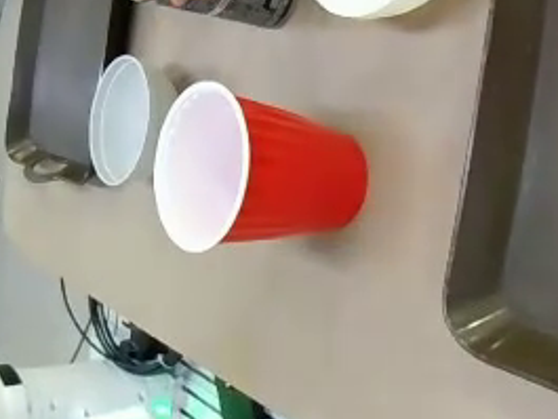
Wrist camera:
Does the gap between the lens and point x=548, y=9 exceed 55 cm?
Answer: no
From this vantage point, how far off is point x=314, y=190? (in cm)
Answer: 44.6 cm
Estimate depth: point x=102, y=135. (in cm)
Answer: 67.4 cm
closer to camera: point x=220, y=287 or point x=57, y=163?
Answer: point x=220, y=287
